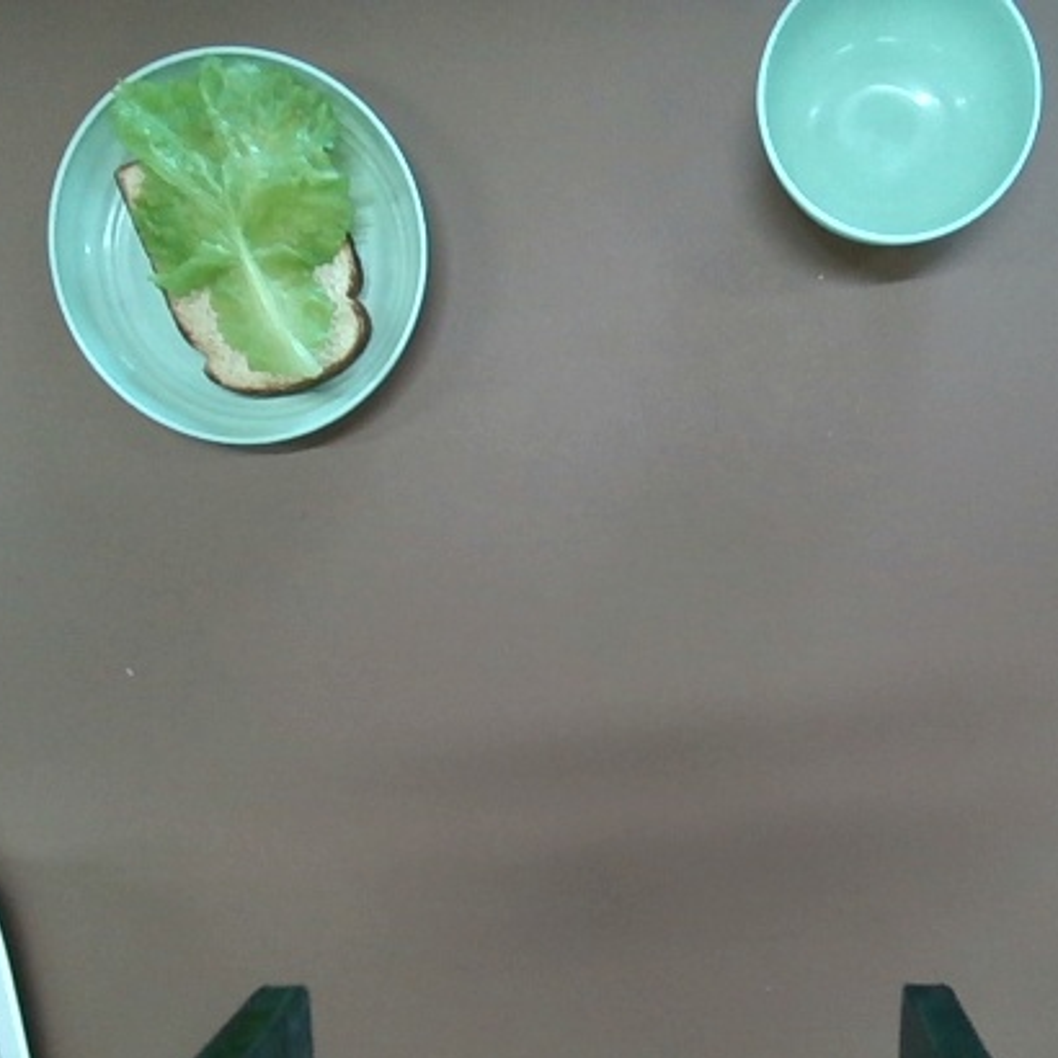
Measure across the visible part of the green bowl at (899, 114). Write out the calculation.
Actual span ≈ 13.5 cm
Opposite edges: (757, 123), (1038, 123)
Span in the image = 1038 − 757 = 281 px
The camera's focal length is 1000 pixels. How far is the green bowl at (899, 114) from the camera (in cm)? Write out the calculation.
Depth = focal length × actual span / span in the image = 1000 × 13.5 / 281 = 48.0 cm
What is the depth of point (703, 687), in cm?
56.3
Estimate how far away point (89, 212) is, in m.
0.529
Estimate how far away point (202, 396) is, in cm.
54.3
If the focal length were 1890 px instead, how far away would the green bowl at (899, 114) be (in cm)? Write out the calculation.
Depth = focal length × actual span / span in the image = 1890 × 13.5 / 281 = 90.8 cm
